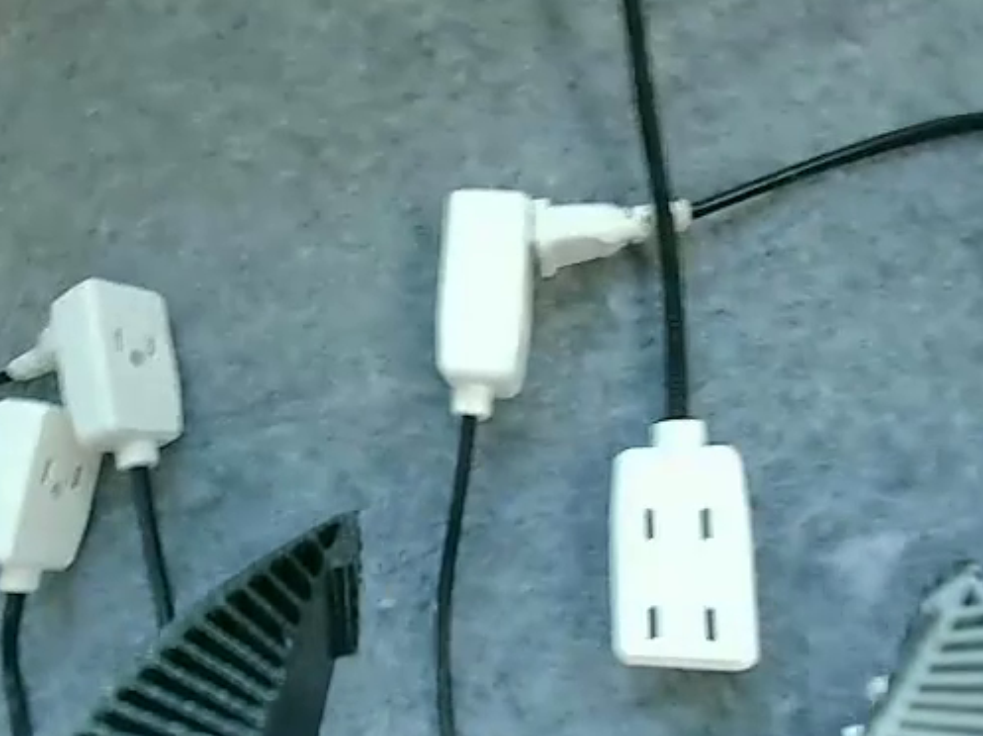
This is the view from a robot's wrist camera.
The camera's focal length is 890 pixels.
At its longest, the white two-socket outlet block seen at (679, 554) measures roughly 6 centimeters.
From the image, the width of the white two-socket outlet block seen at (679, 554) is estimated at 3 centimeters.
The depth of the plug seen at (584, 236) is 25 centimeters.
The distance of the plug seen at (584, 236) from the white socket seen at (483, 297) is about 4 centimeters.
